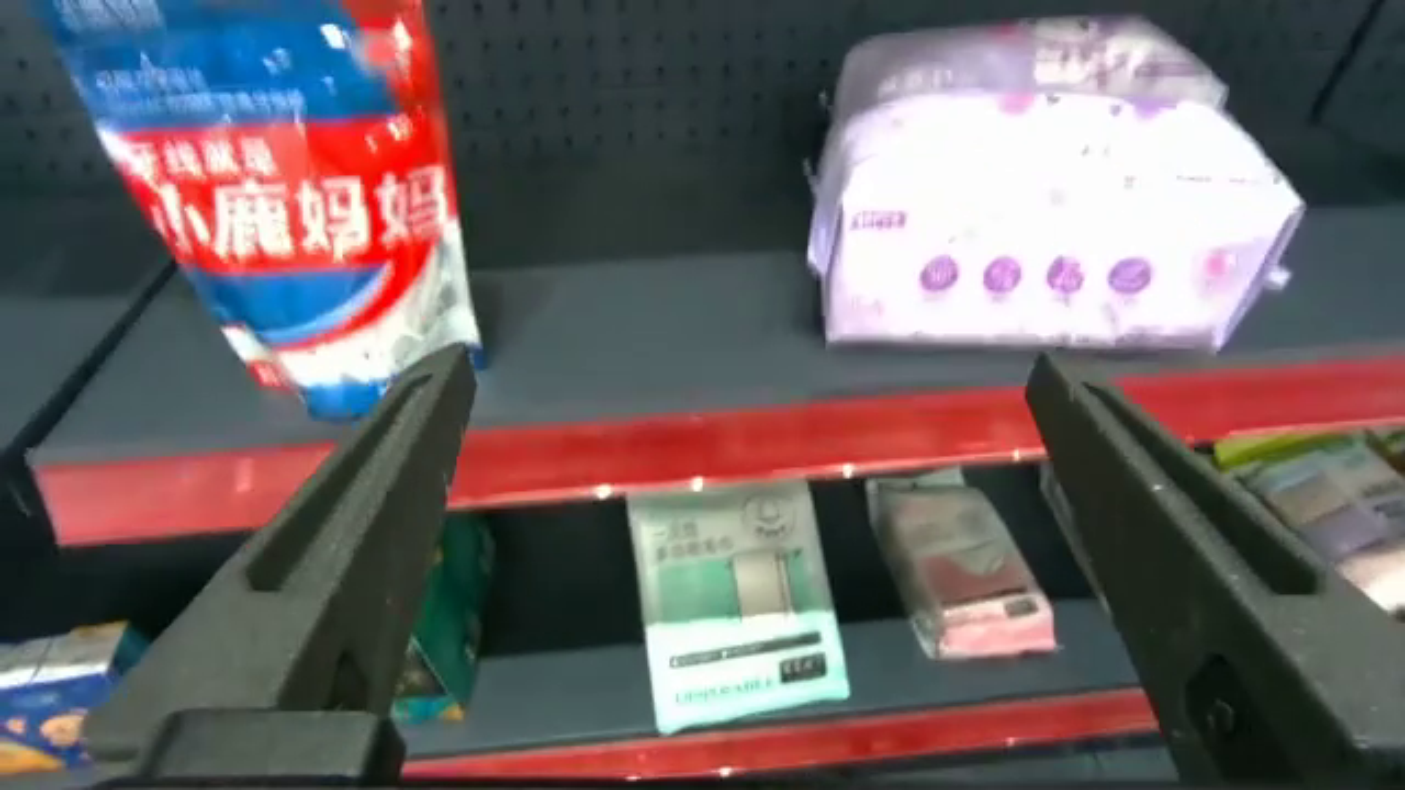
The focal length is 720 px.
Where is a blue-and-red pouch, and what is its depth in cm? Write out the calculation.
Pixel: (286, 209)
Edge pixels: (147, 216), (451, 170)
Span in the image = √((451 − 147)² + (216 − 170)²) = 307 px
Physical span ≈ 13.2 cm
Depth = focal length × physical span / span in the image = 720 × 13.2 / 307 = 31.0 cm
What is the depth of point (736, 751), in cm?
60.6
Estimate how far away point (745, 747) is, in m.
0.607
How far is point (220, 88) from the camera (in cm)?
28.2
